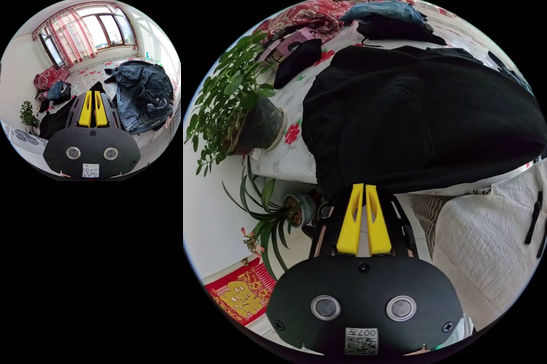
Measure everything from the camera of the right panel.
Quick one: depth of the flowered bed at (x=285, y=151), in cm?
Roughly 29.9 centimeters.
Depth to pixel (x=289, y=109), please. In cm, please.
Approximately 29.8 centimeters.
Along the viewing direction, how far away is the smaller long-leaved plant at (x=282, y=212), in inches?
About 24.1 inches from the camera.
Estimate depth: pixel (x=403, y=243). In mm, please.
About 64 millimeters from the camera.
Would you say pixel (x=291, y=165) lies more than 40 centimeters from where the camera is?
No
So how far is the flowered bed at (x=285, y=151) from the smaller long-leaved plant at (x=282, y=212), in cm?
Straight line: 55.4 centimeters.
